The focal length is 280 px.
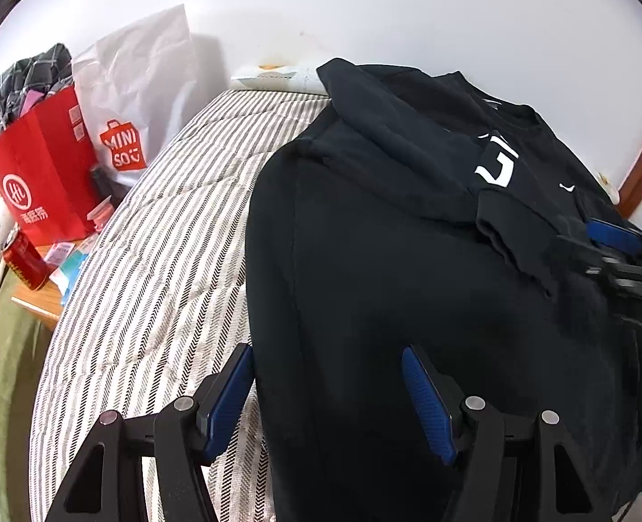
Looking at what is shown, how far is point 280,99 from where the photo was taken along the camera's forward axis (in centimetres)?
34.4

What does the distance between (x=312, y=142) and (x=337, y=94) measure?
0.106 m

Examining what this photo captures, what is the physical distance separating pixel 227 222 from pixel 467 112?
1.180ft

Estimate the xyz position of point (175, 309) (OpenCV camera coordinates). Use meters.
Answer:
(-0.085, 0.027, 0.145)

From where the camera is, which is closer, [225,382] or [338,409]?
[225,382]

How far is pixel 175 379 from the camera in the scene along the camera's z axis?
0.119m

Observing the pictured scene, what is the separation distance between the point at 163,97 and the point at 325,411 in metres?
0.442

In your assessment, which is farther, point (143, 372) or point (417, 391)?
point (143, 372)

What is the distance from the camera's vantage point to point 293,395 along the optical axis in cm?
11.1

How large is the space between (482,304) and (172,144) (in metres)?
0.326

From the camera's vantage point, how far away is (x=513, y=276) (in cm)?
16.0

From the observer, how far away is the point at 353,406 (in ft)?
0.380

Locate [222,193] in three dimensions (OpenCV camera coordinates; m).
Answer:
(-0.079, -0.054, 0.208)

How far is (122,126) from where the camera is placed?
0.309m

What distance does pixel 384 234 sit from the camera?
0.175 meters

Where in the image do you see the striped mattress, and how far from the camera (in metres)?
(153,253), 0.166 metres

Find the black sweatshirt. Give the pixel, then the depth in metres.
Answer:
[401,289], 0.154 metres

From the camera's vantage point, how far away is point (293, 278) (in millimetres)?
153

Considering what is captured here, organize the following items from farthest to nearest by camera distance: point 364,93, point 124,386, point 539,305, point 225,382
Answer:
point 364,93, point 539,305, point 124,386, point 225,382
